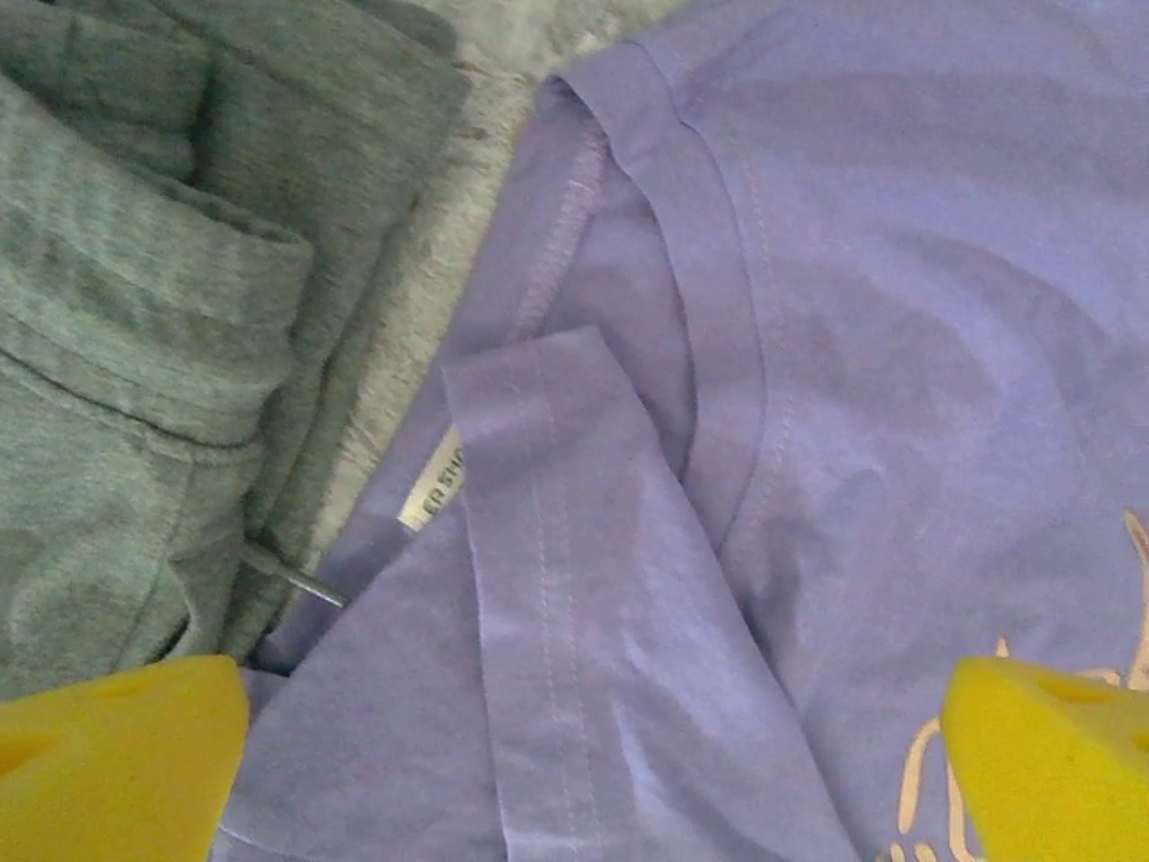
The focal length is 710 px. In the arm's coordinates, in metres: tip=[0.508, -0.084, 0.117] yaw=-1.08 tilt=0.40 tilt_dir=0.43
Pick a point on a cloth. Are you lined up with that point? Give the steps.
Cloth: pixel (787, 381)
Where the gripper would land: (584, 549)
Gap right in the image ≈ 0.052 m
Gap up in the image ≈ 0.044 m
Image right, in the arm's axes = (cos(yaw), sin(yaw)) = (cos(-1.08), sin(-1.08)) = (0.471, -0.882)
Image up, in the arm's axes = (-sin(yaw), cos(yaw)) = (0.882, 0.471)
Move = gap right × image right + gap up × image up = 0.052 × (0.471, -0.882) + 0.044 × (0.882, 0.471) = (0.063, -0.025) m
Goal = tip + move = (0.508, -0.084) + (0.063, -0.025) = (0.571, -0.109) m
Distance to move = √(0.063² + (-0.025)²) = 0.068 m
Lined up (within 0.02 m)? 0.068 ≥ 0.02, so no
